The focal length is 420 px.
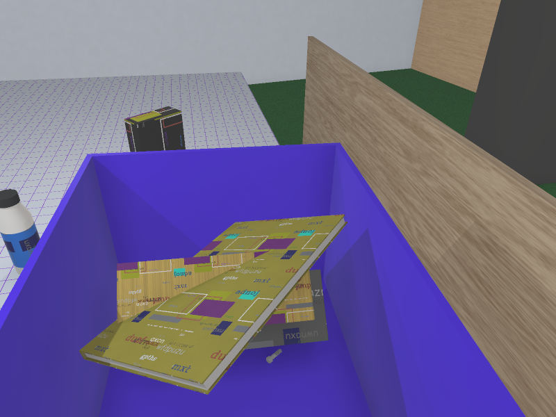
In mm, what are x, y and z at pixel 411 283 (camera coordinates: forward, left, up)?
(331, -105, -59)

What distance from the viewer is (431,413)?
1.017ft

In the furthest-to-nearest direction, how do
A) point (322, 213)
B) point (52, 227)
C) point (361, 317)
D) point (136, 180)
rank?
point (322, 213), point (136, 180), point (361, 317), point (52, 227)

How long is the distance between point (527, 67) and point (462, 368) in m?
2.085

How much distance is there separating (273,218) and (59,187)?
0.533m

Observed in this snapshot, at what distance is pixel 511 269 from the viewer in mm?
676

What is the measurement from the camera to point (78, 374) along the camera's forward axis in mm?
392

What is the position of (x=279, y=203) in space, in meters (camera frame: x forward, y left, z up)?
(0.548, -0.001, 0.007)

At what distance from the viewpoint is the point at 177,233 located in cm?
55.0

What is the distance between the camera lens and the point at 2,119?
117.3 centimetres

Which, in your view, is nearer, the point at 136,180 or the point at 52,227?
the point at 52,227

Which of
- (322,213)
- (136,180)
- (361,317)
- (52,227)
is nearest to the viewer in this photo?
(52,227)

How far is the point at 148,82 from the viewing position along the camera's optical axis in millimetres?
1510

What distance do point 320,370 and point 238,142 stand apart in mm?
689

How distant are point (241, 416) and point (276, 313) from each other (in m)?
0.149

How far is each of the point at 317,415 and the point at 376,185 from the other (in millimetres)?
798

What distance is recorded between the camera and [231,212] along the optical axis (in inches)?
21.45

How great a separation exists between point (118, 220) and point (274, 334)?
24.2 cm

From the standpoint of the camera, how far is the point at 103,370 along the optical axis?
1.540 ft

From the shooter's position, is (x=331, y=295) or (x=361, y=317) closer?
(x=361, y=317)

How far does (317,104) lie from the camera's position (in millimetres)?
1608

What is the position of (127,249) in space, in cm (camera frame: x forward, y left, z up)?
(55.2, 19.9, -5.5)

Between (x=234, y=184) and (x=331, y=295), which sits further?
(x=331, y=295)
